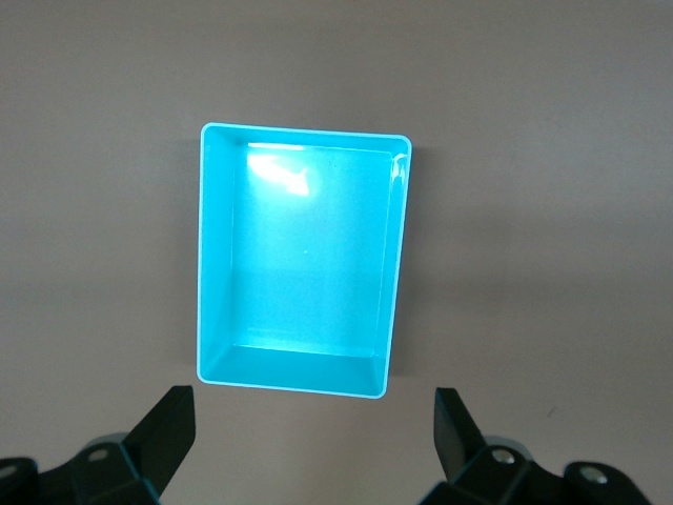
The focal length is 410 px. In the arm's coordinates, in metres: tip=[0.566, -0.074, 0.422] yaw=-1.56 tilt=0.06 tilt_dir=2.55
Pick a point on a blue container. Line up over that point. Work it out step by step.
Blue container: pixel (302, 207)
Going straight down, the gripper lands at: (342, 259)
Offset right in the image ≈ -0.056 m
Offset up in the image ≈ 0.076 m
Image right, in the arm's axes = (cos(yaw), sin(yaw)) = (cos(-1.56), sin(-1.56)) = (0.011, -1.000)
Image up, in the arm's axes = (-sin(yaw), cos(yaw)) = (1.000, 0.011)
Move = offset right × image right + offset up × image up = -0.056 × (0.011, -1.000) + 0.076 × (1.000, 0.011) = (0.075, 0.057) m
Target = tip + move = (0.566, -0.074) + (0.075, 0.057) = (0.641, -0.017) m
Distance to move = √(0.075² + 0.057²) = 0.094 m
Lined up before the move (within 0.02 m)? 0.094 ≥ 0.02, so no
